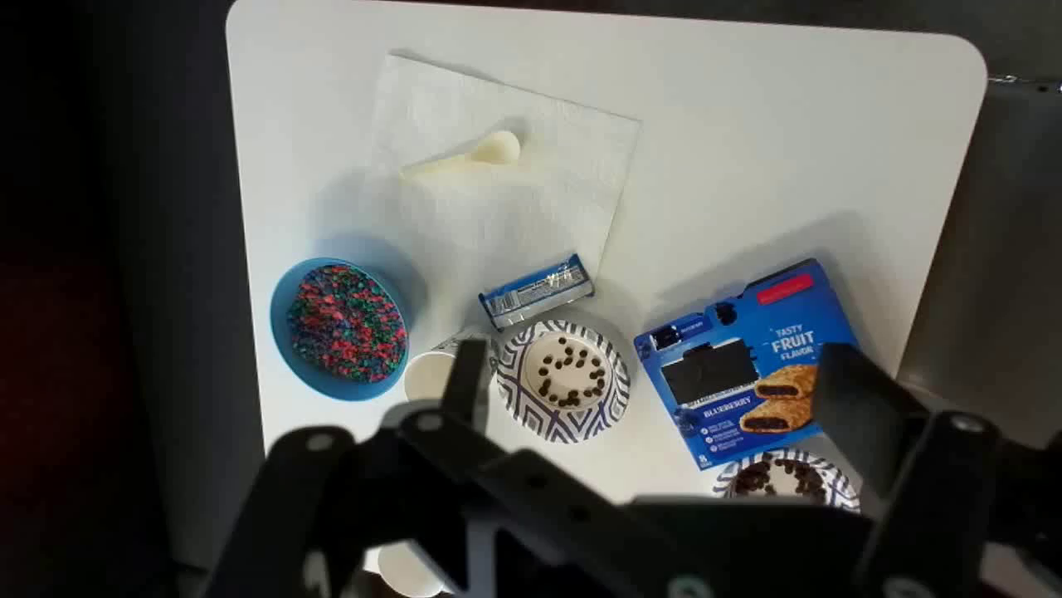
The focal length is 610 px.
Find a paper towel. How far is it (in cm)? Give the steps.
Position in the image: (521, 214)
Edges: (369, 158), (610, 223)
Size in the image = √((610 - 369)² + (223 - 158)²) = 250 px
True size ≈ 28.2 cm
Distance from the camera = focal length × true size / size in the image = 610 × 28.2 / 250 = 68.8 cm
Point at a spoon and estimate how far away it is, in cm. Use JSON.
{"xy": [495, 150], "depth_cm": 64.7}
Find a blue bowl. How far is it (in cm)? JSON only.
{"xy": [329, 384], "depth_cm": 75.4}
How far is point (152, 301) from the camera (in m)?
1.52
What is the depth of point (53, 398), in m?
1.32
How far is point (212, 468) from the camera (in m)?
1.67
